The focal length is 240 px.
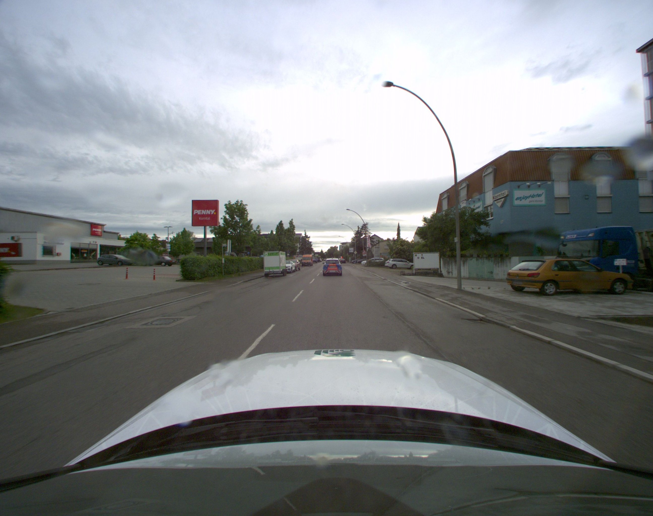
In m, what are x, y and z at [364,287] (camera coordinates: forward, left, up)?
(13.06, -1.76, -1.62)

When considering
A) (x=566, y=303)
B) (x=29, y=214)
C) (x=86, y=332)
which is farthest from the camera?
(x=29, y=214)

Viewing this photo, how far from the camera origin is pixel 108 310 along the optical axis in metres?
7.87

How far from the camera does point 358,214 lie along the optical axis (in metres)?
42.9

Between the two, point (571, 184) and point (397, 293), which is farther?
point (571, 184)

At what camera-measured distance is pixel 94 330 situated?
5823mm

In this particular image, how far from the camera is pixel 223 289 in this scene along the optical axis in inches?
533

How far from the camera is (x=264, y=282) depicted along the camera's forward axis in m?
16.5

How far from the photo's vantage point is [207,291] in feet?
41.8

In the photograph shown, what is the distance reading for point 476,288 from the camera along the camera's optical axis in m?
12.5

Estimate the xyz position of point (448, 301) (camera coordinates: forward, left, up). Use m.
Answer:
(8.66, -4.16, -1.57)

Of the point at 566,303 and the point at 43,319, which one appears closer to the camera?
the point at 43,319

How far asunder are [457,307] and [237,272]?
21.0 meters

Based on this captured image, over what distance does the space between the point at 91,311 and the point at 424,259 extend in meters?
21.5

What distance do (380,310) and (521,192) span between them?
22.5 metres

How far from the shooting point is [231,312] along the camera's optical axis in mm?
7352

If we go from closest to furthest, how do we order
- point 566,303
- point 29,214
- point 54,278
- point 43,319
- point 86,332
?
point 86,332, point 43,319, point 566,303, point 54,278, point 29,214

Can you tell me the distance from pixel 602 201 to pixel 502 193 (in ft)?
28.1

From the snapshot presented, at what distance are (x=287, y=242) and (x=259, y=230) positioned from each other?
12707 mm

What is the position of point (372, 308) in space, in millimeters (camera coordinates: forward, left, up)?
(7350, -1246, -1550)

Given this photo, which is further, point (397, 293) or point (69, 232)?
point (69, 232)

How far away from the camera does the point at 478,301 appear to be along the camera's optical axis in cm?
835

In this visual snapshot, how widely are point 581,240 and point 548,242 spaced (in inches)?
552
